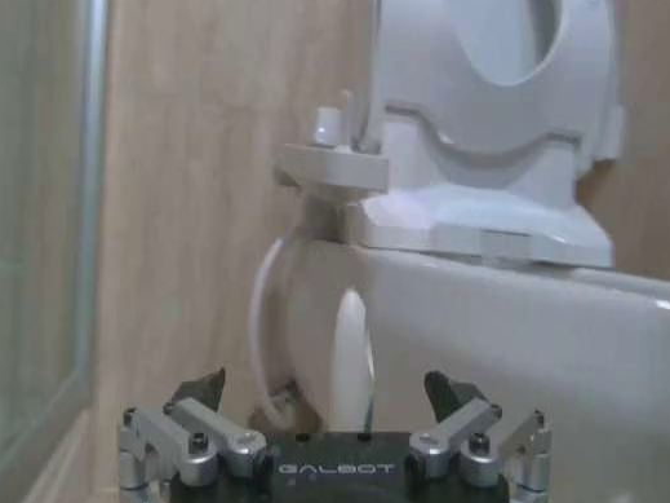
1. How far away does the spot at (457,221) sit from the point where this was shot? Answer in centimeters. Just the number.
60.1
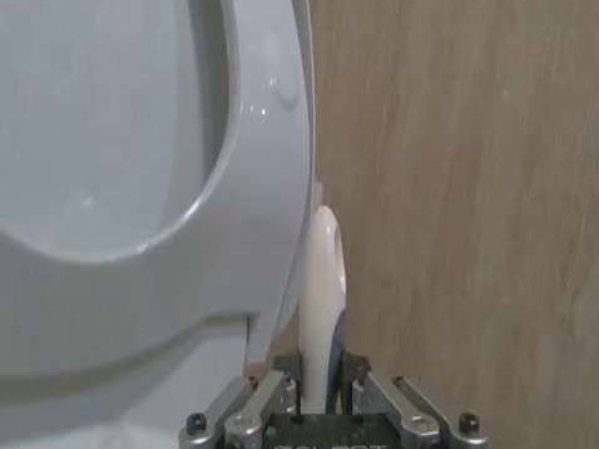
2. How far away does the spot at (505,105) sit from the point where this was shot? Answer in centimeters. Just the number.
54.6
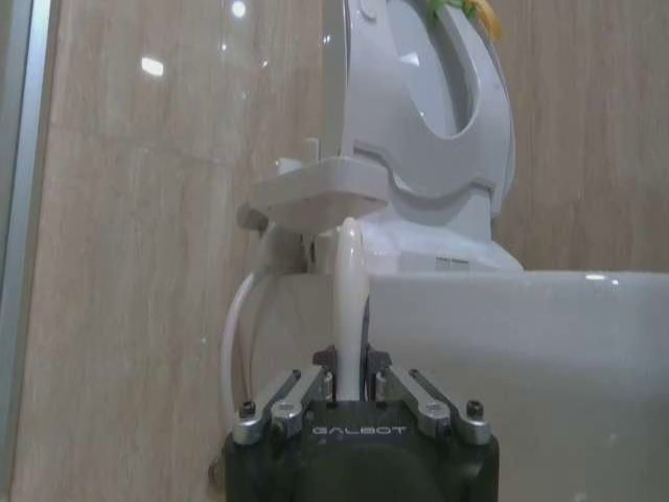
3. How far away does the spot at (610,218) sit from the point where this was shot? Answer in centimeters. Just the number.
75.7
